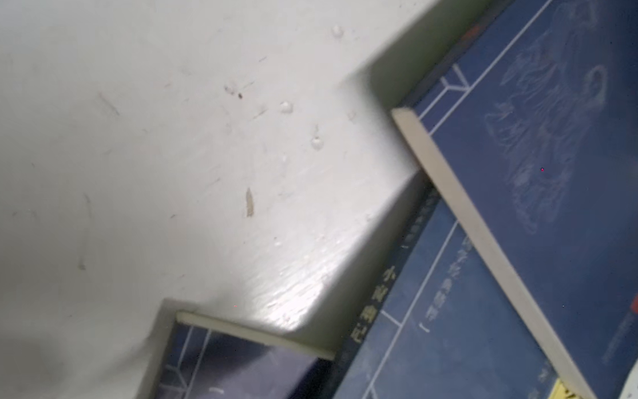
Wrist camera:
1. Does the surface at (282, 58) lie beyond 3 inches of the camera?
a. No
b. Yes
b
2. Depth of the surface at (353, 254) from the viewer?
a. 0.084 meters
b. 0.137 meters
b
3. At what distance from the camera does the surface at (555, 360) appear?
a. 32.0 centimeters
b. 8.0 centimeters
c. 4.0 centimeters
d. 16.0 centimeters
d
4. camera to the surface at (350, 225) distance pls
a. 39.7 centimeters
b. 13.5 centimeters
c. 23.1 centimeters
b
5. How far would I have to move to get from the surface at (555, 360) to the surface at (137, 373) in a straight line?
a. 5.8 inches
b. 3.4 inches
a
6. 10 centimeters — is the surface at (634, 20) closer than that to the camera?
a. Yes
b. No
b
